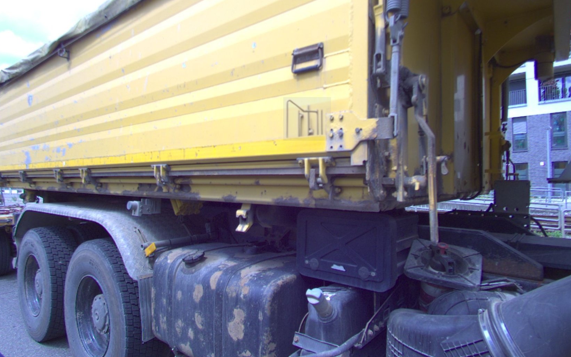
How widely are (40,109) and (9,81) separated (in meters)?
1.06

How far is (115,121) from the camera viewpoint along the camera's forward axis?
1.88 meters

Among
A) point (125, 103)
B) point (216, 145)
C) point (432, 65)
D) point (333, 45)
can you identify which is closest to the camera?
point (333, 45)

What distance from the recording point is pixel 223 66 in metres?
1.52

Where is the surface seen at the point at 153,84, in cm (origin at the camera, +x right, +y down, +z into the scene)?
(-62, -43, 159)

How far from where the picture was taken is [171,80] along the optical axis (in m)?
1.55

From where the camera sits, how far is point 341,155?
1.24m

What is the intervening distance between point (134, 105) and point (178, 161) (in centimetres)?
35

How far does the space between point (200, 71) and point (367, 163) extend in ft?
2.76

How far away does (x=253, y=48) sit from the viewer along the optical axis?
1.38 metres

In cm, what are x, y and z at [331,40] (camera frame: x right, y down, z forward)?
(15, -45, 118)

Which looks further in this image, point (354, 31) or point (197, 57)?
point (197, 57)

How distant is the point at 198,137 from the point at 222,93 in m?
0.26

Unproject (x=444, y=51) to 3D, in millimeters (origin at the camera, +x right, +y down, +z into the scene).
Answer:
(558, -435, 1261)

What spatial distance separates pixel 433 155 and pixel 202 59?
99cm

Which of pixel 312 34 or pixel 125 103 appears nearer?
pixel 312 34

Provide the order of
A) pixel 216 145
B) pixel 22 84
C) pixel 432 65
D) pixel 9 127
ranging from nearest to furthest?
pixel 432 65 → pixel 216 145 → pixel 22 84 → pixel 9 127

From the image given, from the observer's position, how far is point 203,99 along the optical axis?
1.84 m

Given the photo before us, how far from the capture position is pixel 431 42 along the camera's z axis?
1.32 m

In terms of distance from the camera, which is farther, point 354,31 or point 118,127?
point 118,127

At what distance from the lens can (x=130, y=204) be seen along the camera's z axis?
278 cm

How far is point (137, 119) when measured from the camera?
1625 mm

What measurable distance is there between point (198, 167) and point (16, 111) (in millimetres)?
2815
